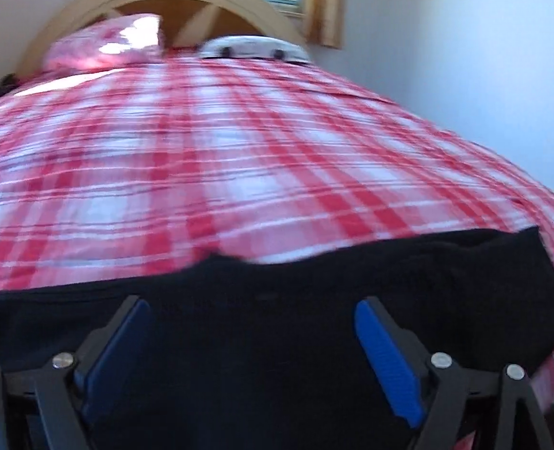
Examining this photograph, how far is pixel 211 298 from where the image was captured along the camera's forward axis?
17.6 centimetres

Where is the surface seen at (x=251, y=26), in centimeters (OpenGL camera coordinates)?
(-12.7, 120.9, -148.6)

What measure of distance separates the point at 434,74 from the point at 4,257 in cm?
214.5

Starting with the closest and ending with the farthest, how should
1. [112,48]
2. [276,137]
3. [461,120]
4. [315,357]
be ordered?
[315,357]
[276,137]
[112,48]
[461,120]

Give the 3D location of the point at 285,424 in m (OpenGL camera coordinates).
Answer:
(0.007, -0.101, -0.124)

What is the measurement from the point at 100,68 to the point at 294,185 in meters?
1.120

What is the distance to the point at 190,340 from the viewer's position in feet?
0.505

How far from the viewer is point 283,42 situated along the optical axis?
134.5 cm

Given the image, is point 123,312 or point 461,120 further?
point 461,120

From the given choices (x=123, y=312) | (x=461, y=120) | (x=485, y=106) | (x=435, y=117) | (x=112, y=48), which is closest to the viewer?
(x=123, y=312)

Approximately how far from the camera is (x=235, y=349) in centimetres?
15.3

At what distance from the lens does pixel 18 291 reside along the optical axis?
151 mm

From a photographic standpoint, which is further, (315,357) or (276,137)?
(276,137)

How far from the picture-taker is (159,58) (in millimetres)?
1094

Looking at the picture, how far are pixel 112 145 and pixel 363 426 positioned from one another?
0.432 metres

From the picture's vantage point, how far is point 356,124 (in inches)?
23.40

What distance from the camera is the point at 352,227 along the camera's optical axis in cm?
24.6

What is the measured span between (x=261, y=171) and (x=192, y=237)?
0.138 m

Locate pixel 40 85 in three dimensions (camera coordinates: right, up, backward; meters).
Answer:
(-0.900, 0.544, -0.760)

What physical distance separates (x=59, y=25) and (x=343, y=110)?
1671mm

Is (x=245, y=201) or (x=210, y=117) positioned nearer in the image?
(x=245, y=201)

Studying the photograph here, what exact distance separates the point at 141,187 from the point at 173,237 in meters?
0.099

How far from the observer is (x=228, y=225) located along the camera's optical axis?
251 mm
